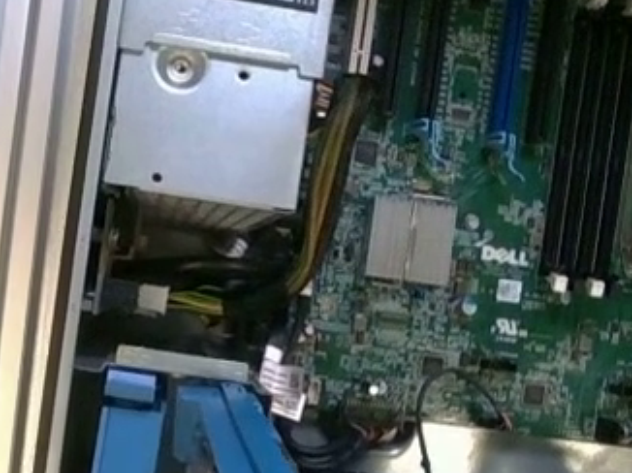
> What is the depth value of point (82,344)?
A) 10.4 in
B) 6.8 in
A)
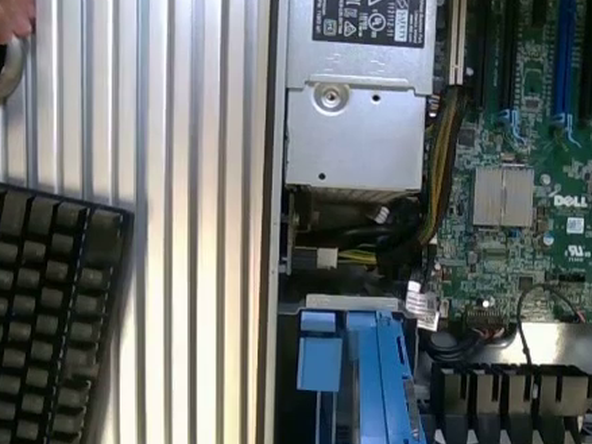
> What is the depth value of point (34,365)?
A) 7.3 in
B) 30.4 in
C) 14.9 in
C)
